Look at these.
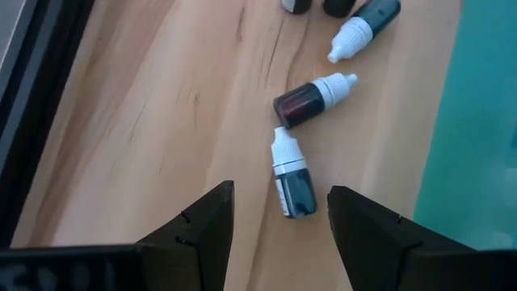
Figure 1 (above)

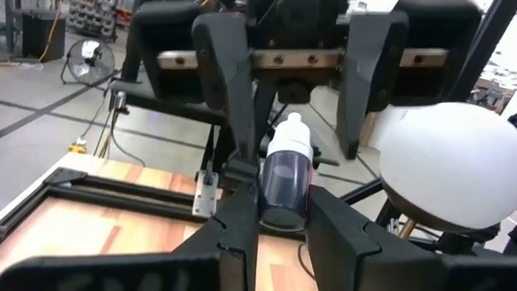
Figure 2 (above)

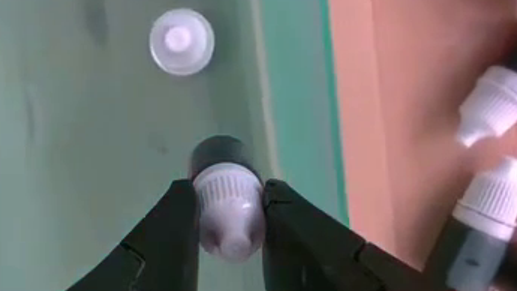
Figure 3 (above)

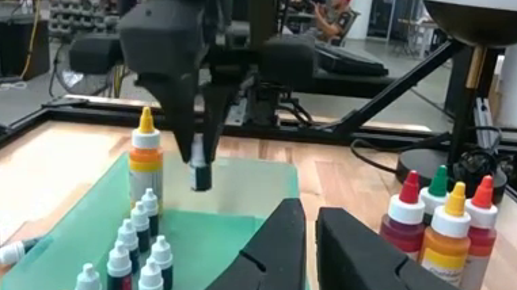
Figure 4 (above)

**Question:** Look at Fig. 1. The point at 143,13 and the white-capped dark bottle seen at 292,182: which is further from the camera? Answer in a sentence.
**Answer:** I think the point at 143,13.

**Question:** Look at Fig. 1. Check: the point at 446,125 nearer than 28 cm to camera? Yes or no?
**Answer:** yes

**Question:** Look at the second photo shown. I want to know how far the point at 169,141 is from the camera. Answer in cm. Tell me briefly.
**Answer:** Roughly 277.4 cm from the viewpoint.

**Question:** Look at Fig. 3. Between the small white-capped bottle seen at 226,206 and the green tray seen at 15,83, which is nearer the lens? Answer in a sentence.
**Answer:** The closer one is the small white-capped bottle.

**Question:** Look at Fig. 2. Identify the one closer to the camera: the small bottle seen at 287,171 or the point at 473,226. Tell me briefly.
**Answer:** Closer: the small bottle seen at 287,171

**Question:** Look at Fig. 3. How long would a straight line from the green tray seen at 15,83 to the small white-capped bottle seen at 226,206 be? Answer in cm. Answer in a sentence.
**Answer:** My estimate is 10.5 cm.

